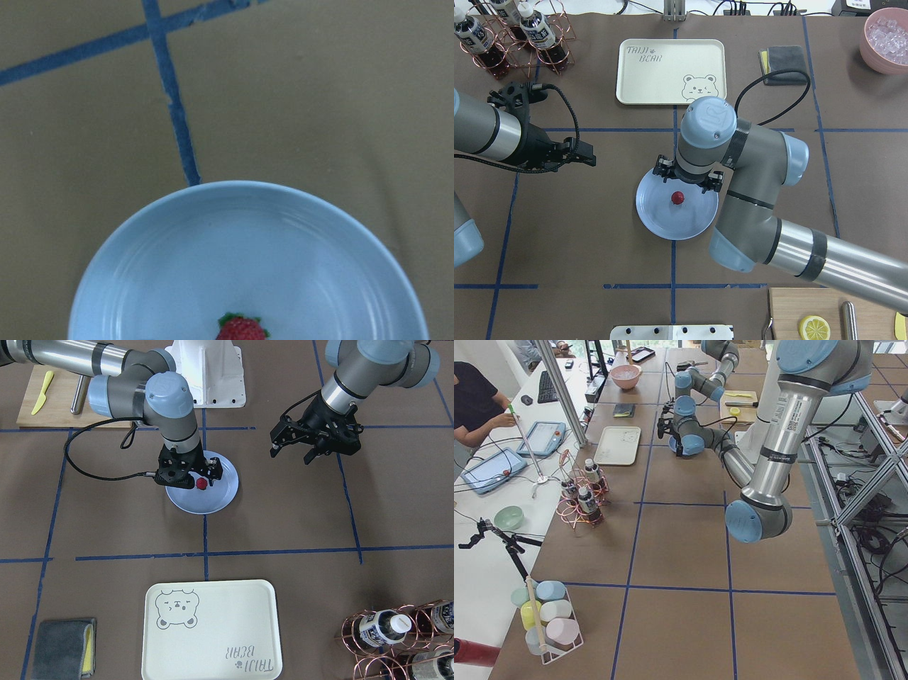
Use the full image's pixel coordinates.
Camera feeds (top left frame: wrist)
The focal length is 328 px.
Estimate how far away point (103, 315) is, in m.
0.199
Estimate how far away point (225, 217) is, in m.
0.194
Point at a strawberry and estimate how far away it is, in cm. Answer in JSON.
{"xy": [240, 330], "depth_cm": 19.4}
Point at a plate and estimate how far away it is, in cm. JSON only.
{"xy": [142, 268], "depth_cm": 19.9}
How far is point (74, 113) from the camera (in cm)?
21.0
